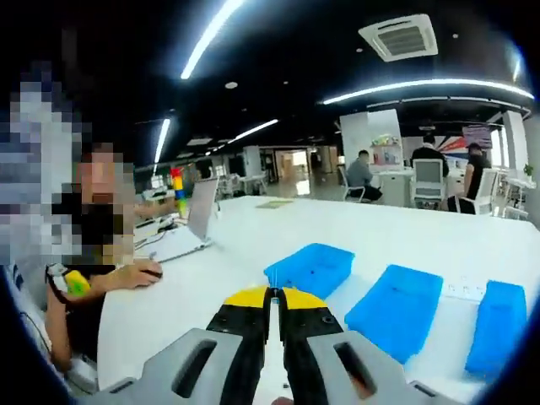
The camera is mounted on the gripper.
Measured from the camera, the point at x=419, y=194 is 1.8 meters away.
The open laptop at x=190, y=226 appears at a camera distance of 0.8 meters.
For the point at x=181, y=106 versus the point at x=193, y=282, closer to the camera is the point at x=193, y=282.
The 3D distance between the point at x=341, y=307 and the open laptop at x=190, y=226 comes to 0.8 meters.
